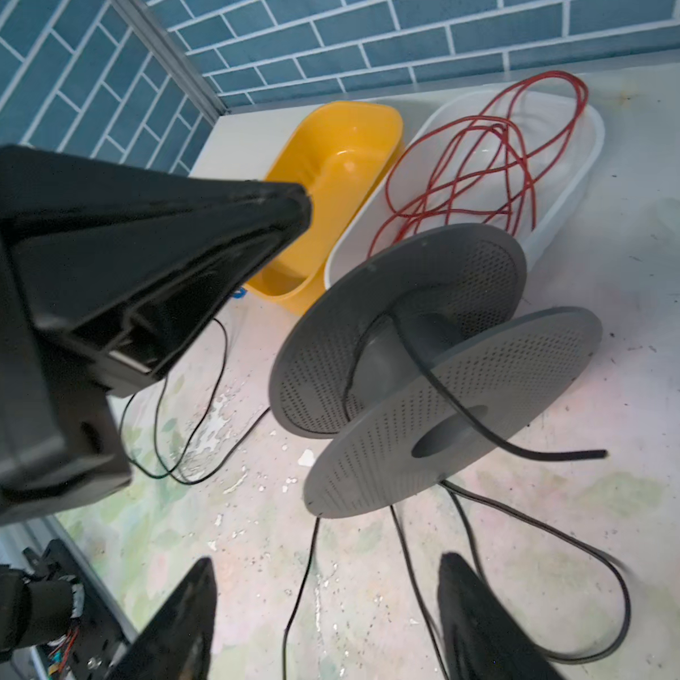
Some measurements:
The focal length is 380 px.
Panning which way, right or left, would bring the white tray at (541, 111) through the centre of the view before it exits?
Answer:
right
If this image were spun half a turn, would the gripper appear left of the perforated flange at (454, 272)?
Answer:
no
